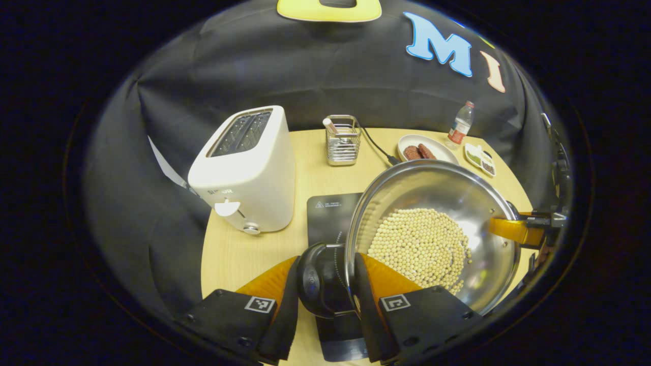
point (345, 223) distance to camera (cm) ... 13
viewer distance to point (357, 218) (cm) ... 11
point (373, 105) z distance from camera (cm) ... 25
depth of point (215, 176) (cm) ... 8
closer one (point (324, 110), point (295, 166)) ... point (295, 166)
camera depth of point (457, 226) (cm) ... 14
